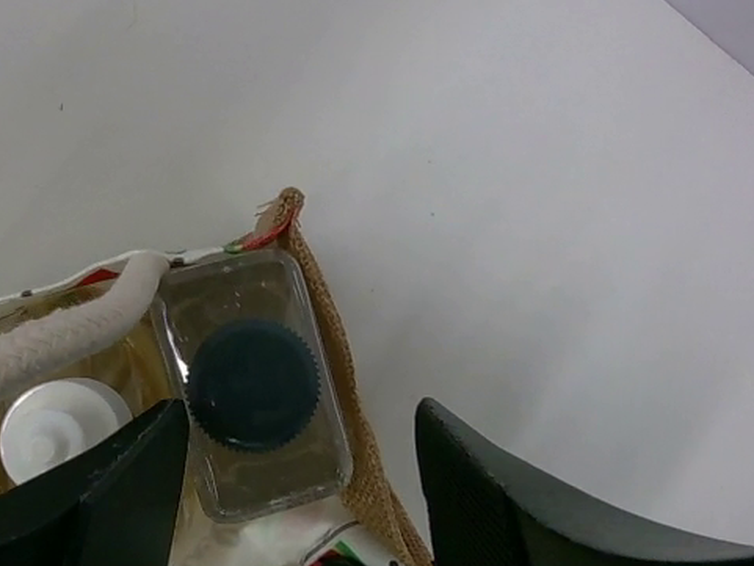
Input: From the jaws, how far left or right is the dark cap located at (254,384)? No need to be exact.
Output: 10 mm to the left
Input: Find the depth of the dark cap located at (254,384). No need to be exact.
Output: About 152 mm
